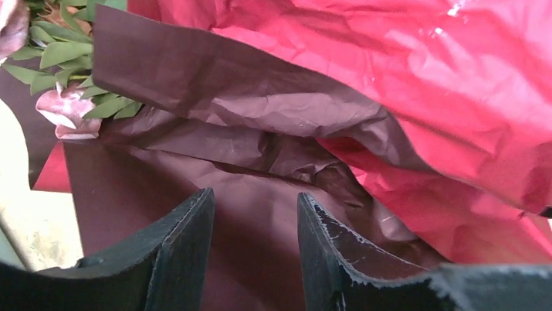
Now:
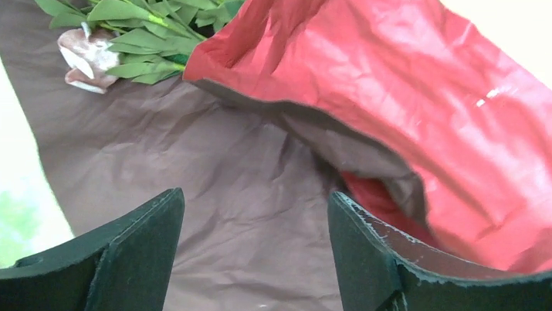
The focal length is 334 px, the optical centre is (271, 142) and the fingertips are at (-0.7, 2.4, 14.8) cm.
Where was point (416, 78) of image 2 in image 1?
[357, 34]
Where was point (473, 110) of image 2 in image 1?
[431, 42]
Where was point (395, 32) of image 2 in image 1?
out of view
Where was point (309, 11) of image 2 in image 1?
[218, 13]
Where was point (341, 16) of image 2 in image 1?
[258, 3]
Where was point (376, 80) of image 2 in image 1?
[313, 52]
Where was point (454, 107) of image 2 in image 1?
[408, 48]
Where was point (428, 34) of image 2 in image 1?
out of view
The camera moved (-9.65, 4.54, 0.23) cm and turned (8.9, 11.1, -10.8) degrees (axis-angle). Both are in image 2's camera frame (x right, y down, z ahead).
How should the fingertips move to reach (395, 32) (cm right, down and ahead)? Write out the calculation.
Same point in image 1: out of view, so can't triangulate
Estimated depth ≈ 25.4 cm
Right of the camera = (x - centre x) × depth / focal length = (395 - 271) × 25.4 / 334 = 9.4 cm
Down from the camera = (y - centre y) × depth / focal length = (32 - 142) × 25.4 / 334 = -8.4 cm
From the fingertips = (right, down, depth) - fingertips = (9.4, -8.4, 25.4) - (-0.7, 2.4, 14.8) = (10.1, -10.8, 10.6) cm
Is that point where the fingertips would close? no
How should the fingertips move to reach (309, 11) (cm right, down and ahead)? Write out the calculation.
Same point in image 1: (218, 13)
Lens distortion: small
Corrected for the turn = (218, 13) rotated by (-8.9, -11.1, 10.8) degrees = (174, 52)
Shift in x = 174 - 309 = -135 px
Pixels from centre = 174 - 271 = -97 px
Depth = (focal length × move right - pixels from centre × move ahead) / shift = (334 × (-9.65) - (-97) × 0.23) / (-135) = (-3223.1 - (-22.31)) / (-135) = -3200.79 / (-135) = 23.7 cm
Right of the camera = (x - centre x) × depth / focal length = (309 - 271) × 23.7 / 334 = 2.7 cm
Down from the camera = (y - centre y) × depth / focal length = (11 - 142) × 23.7 / 334 = -9.3 cm
From the fingertips = (right, down, depth) - fingertips = (2.7, -9.3, 23.7) - (-0.7, 2.4, 14.8) = (3.4, -11.7, 8.9) cm
Is that point where the fingertips would close? no
